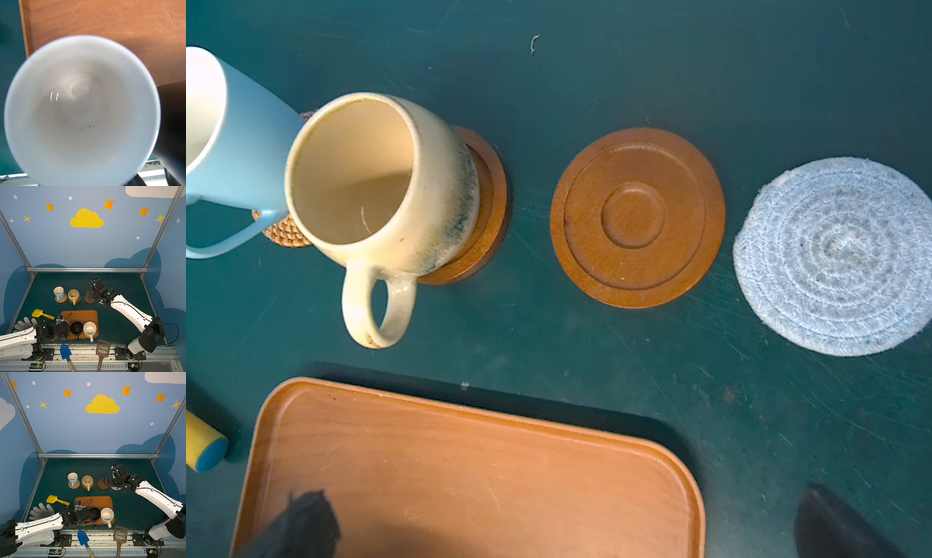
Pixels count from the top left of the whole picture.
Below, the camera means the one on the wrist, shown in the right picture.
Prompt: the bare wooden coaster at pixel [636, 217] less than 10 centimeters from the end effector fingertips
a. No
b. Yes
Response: a

